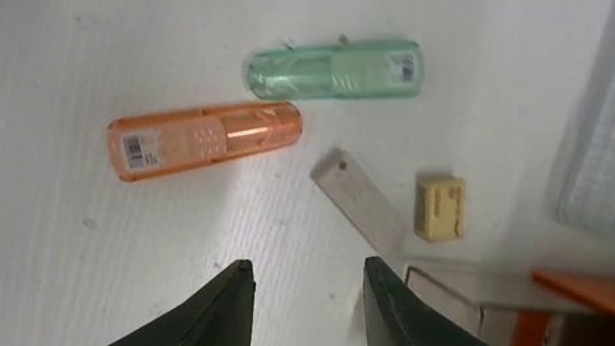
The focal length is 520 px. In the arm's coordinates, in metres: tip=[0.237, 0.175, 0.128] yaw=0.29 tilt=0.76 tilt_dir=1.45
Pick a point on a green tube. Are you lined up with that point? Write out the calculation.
Green tube: pixel (336, 70)
Spot straight below the gripper: (237, 205)
Gap right in the picture ≈ 0.046 m
Gap up in the picture ≈ 0.063 m
Picture right, in the arm's axes = (cos(yaw), sin(yaw)) = (cos(0.29), sin(0.29)) = (0.958, 0.286)
Picture up, in the arm's axes = (-sin(yaw), cos(yaw)) = (-0.286, 0.958)
Move = gap right * picture right + gap up * picture up = 0.046 * (0.958, 0.286) + 0.063 * (-0.286, 0.958) = (0.026, 0.074) m
New position = tip + move = (0.237, 0.175) + (0.026, 0.074) = (0.263, 0.249) m
Length of the move = sqrt(0.026^2 + 0.074^2) = 0.078 m
Lined up (within 0.02 m)? 0.078 >= 0.02, so no
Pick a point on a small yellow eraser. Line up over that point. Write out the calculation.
Small yellow eraser: pixel (441, 210)
Spot straight below the gripper: (237, 205)
Gap right in the picture ≈ 0.103 m
Gap up in the picture ≈ -0.008 m
Picture right, in the arm's axes = (cos(yaw), sin(yaw)) = (cos(0.29), sin(0.29)) = (0.958, 0.286)
Picture up, in the arm's axes = (-sin(yaw), cos(yaw)) = (-0.286, 0.958)
Move = gap right * picture right + gap up * picture up = 0.103 * (0.958, 0.286) + (-0.008) * (-0.286, 0.958) = (0.101, 0.022) m
New position = tip + move = (0.237, 0.175) + (0.101, 0.022) = (0.338, 0.197) m
Length of the move = sqrt(0.101^2 + 0.022^2) = 0.103 m
Lined up before the move (within 0.02 m)? 0.103 >= 0.02, so no
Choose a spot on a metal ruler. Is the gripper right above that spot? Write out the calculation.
Metal ruler: pixel (357, 199)
Spot straight below the gripper: (237, 205)
Gap right in the picture ≈ 0.057 m
Gap up in the picture ≈ 0.001 m
Picture right, in the arm's axes = (cos(yaw), sin(yaw)) = (cos(0.29), sin(0.29)) = (0.958, 0.286)
Picture up, in the arm's axes = (-sin(yaw), cos(yaw)) = (-0.286, 0.958)
Move = gap right * picture right + gap up * picture up = 0.057 * (0.958, 0.286) + 0.001 * (-0.286, 0.958) = (0.054, 0.017) m
New position = tip + move = (0.237, 0.175) + (0.054, 0.017) = (0.291, 0.192) m
Length of the move = sqrt(0.054^2 + 0.017^2) = 0.057 m
Lined up (within 0.02 m)? 0.057 >= 0.02, so no
